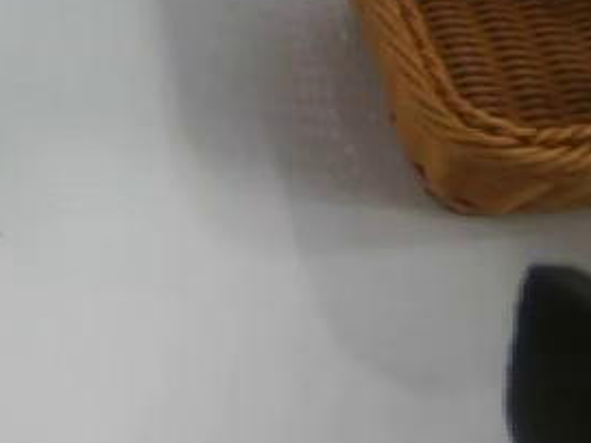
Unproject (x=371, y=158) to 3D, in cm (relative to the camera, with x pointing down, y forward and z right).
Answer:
(-2.6, 47.3, 3.1)

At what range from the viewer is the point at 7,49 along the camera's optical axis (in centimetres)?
47.2

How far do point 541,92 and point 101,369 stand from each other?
21.8cm

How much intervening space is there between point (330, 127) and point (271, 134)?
0.026m

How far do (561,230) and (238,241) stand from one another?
13.0 centimetres

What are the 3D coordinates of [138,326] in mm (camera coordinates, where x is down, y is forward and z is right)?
(38, 411, -57)

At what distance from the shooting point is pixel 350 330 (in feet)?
1.401

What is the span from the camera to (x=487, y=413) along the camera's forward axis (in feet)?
1.375

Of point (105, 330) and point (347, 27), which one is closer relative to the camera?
point (105, 330)

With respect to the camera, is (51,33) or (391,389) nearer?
(391,389)

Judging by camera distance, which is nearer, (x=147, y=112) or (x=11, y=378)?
(x=11, y=378)

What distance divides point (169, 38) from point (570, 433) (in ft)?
1.300

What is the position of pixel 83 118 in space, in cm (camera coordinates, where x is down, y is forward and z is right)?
(-4.2, 45.8, -8.7)

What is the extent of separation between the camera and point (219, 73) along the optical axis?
19.06 inches

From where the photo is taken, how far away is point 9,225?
42.4 cm

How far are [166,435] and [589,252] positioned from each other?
18.6 cm

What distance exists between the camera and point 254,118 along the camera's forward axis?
0.474 metres

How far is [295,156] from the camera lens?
467 mm

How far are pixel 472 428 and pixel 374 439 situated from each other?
0.036 m

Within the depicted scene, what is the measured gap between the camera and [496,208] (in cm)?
43.6

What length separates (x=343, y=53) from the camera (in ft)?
1.650
